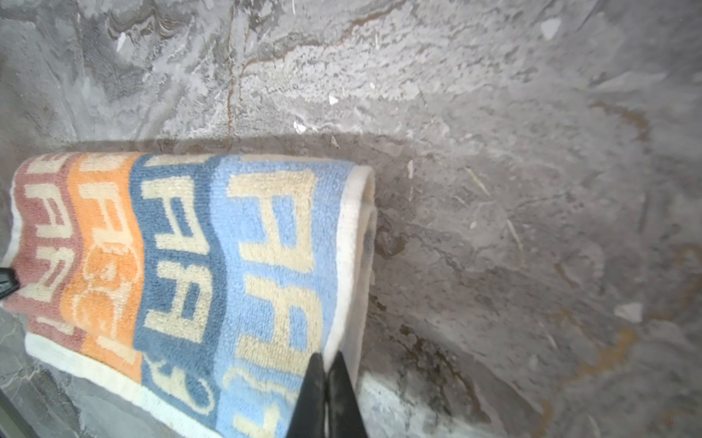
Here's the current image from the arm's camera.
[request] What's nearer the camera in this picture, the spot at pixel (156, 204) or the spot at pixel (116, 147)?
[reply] The spot at pixel (156, 204).
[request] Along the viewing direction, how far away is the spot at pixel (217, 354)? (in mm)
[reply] 120 mm.
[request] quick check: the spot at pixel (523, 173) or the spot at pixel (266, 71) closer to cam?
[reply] The spot at pixel (523, 173).
